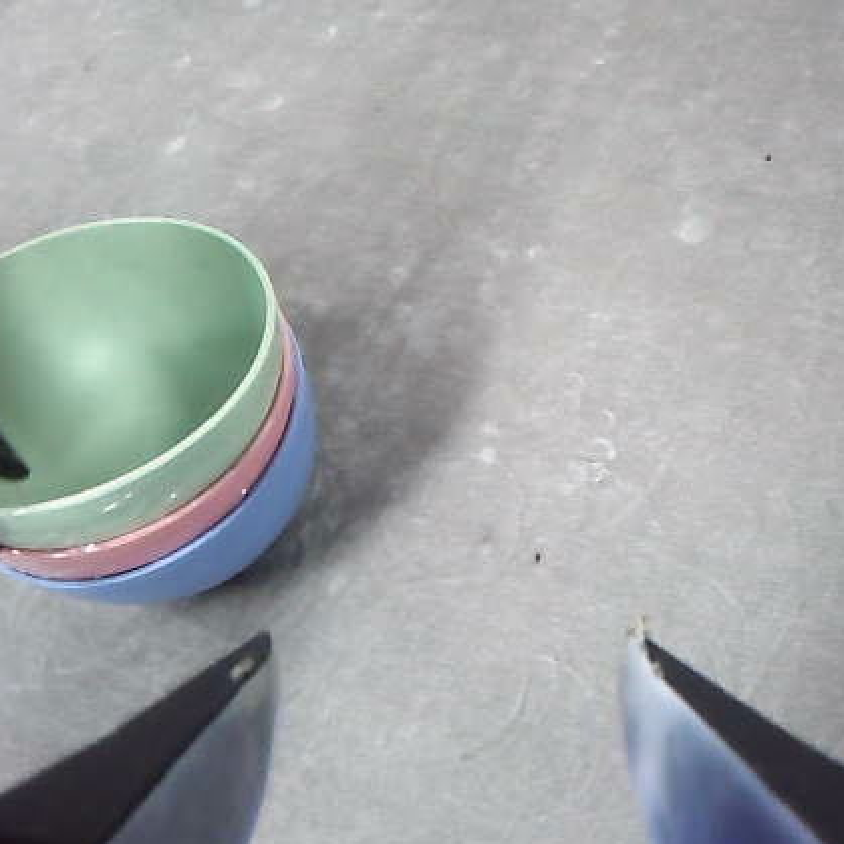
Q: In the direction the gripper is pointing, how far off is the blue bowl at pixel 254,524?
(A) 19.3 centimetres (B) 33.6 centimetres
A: (A) 19.3 centimetres
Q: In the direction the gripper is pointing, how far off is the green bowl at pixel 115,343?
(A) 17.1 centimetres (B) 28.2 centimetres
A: (B) 28.2 centimetres
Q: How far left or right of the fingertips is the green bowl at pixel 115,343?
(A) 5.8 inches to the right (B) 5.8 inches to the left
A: (B) 5.8 inches to the left
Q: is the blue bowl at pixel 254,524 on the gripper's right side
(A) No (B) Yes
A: (A) No
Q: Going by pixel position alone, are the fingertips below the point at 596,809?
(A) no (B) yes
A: (A) no
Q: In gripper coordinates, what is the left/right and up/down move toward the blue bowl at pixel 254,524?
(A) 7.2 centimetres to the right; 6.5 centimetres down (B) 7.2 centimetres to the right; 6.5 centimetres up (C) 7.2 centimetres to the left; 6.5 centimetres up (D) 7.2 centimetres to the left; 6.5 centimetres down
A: (D) 7.2 centimetres to the left; 6.5 centimetres down
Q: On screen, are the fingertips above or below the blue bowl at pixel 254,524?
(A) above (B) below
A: (B) below
